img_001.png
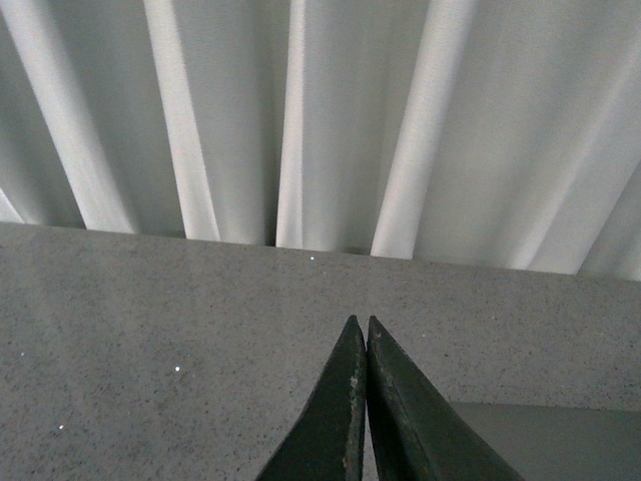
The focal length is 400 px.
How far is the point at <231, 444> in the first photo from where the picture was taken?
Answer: Roughly 12.7 inches.
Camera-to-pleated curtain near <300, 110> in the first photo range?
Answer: Roughly 16.2 inches.
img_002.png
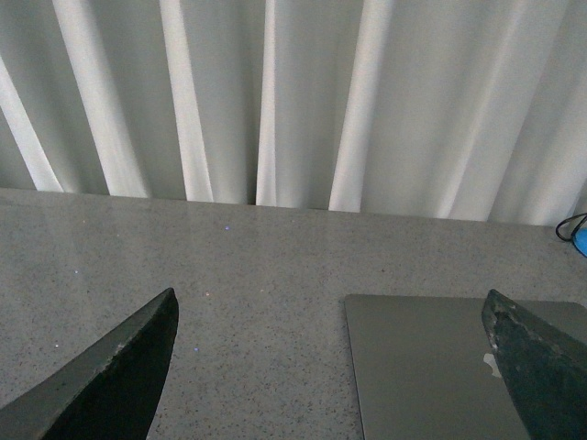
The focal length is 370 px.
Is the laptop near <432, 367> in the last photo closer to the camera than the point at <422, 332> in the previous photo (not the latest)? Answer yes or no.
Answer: Yes.
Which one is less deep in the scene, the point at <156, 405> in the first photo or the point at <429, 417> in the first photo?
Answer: The point at <429, 417> in the first photo.
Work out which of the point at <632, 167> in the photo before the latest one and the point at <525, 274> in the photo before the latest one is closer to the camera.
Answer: The point at <632, 167> in the photo before the latest one.
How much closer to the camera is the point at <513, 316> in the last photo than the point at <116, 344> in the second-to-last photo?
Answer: 12.3 inches.
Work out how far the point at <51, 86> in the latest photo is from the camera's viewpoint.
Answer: Roughly 23.5 inches.
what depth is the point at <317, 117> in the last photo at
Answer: Roughly 23.7 inches.
